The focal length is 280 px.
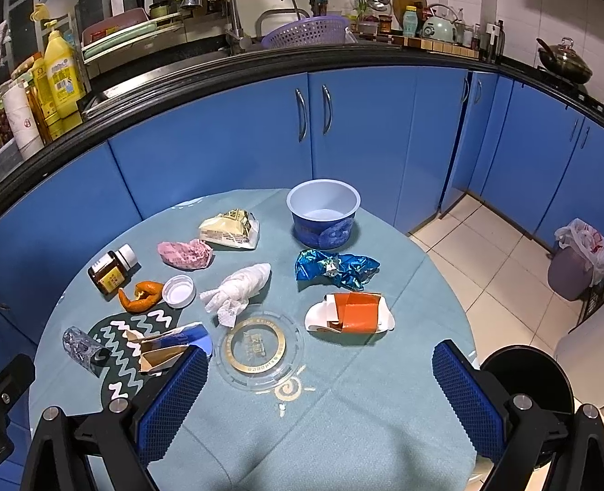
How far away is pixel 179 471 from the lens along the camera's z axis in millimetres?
165

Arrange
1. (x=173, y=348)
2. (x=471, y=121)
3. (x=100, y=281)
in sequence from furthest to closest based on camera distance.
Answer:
(x=471, y=121)
(x=100, y=281)
(x=173, y=348)

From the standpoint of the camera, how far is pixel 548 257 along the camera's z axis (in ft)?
3.449

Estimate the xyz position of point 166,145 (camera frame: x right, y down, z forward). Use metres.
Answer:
(-0.219, -0.162, 0.397)

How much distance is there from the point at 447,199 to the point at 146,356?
135.0cm

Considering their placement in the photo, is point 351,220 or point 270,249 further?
point 270,249

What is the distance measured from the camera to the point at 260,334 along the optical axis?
0.861 ft

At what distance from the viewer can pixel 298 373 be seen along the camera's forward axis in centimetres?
23.1

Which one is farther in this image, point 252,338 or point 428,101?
point 428,101

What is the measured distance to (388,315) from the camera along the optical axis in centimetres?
24.6

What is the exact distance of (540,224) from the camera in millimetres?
1057

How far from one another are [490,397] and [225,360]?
0.761 feet

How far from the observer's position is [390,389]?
211mm

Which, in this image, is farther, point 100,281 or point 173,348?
point 100,281

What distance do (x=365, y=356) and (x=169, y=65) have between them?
3.066 feet

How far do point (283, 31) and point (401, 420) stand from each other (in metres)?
0.788

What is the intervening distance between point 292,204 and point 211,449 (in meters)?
0.275

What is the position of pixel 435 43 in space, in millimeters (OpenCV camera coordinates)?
(384, -623, 618)

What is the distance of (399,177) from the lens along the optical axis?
87.9 centimetres

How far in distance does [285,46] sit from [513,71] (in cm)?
106.7

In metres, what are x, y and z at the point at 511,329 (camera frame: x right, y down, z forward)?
(0.798, 0.310, 0.824)

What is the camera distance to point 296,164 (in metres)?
0.591

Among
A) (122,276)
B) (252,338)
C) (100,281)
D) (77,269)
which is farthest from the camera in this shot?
(77,269)
